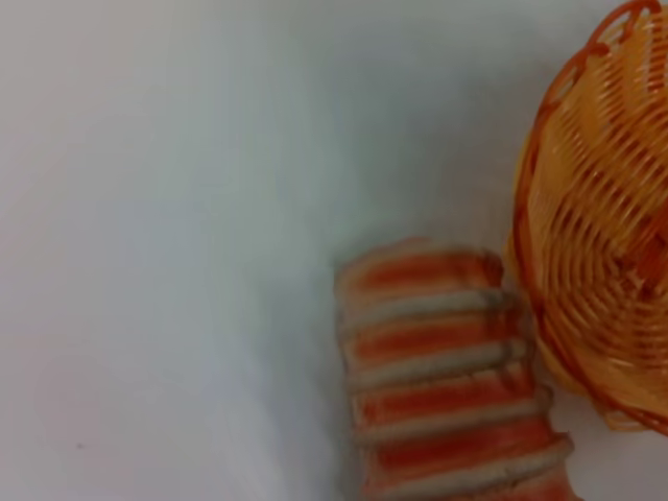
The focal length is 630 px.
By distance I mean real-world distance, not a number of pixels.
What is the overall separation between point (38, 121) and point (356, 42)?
0.120 meters

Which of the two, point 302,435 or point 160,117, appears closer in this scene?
point 302,435

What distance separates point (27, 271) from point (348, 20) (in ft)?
0.492

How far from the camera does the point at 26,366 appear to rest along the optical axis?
0.189 meters

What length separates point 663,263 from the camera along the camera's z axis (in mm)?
219

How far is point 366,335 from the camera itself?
0.181 meters

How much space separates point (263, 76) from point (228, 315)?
92mm

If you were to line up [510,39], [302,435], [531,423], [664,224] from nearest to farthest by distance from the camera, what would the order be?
1. [531,423]
2. [302,435]
3. [664,224]
4. [510,39]

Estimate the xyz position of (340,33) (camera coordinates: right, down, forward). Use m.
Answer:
(0.005, -0.086, 0.249)

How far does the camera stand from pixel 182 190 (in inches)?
8.49

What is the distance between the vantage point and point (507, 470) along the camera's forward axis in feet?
0.540

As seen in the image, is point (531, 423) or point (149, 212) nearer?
point (531, 423)

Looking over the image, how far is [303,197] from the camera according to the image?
0.223 meters

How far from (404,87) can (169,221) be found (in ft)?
0.341

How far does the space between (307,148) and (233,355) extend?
0.260 ft

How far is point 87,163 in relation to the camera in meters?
0.213

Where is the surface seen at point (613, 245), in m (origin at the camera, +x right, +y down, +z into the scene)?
(0.097, -0.003, 0.219)

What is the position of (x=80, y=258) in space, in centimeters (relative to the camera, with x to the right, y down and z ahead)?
(-7.8, 0.1, 20.2)

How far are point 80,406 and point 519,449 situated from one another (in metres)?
0.124

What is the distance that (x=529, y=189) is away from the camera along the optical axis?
0.189 m

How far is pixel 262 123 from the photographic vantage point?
0.230m

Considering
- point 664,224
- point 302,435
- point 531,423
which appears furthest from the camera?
point 664,224

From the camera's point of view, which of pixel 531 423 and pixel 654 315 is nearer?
pixel 531 423
